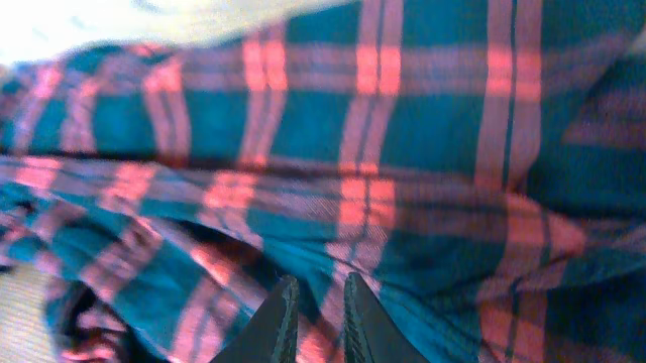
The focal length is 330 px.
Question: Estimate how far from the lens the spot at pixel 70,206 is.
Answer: 23.8 centimetres

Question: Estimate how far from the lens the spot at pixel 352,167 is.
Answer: 19.2 centimetres

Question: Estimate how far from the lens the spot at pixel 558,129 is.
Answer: 16.1 centimetres

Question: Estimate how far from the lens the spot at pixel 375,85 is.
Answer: 20.1 centimetres

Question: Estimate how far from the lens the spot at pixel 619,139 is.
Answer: 15.1 centimetres

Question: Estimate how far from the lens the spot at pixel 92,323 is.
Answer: 19.9 centimetres

